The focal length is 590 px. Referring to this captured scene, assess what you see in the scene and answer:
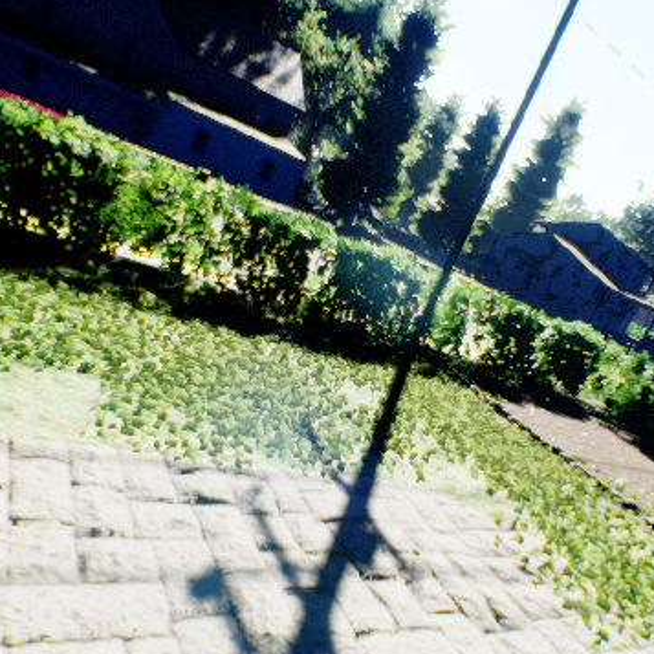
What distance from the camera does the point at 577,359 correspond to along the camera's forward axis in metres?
15.8

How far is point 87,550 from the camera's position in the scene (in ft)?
11.5

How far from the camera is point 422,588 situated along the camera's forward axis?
4458 mm

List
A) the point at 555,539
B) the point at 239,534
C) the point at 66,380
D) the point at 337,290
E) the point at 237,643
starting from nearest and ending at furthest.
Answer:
the point at 237,643, the point at 239,534, the point at 66,380, the point at 555,539, the point at 337,290

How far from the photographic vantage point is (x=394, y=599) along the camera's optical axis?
4.20 metres

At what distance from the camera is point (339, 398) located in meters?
7.67

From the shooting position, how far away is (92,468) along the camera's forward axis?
14.0 feet

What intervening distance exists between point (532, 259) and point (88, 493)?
178ft

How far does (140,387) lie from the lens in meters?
5.66

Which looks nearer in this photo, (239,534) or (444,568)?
(239,534)

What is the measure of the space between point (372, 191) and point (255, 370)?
33013 millimetres

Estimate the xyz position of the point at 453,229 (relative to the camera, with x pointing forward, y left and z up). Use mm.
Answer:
(56455, -12313, 9273)

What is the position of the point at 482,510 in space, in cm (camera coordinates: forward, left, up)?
(633, -173, -203)

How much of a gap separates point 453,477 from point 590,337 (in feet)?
31.5

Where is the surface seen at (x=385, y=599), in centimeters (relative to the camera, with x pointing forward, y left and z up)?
(415, -43, -198)

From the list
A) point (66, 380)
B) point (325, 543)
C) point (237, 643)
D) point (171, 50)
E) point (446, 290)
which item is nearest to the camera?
point (237, 643)

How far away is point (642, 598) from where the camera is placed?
574 centimetres

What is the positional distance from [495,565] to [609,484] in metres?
5.04

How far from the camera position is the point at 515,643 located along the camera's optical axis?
4.26 metres

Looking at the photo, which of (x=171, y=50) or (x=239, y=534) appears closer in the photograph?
(x=239, y=534)

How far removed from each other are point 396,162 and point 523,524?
34699 millimetres

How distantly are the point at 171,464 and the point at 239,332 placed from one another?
4.31 meters
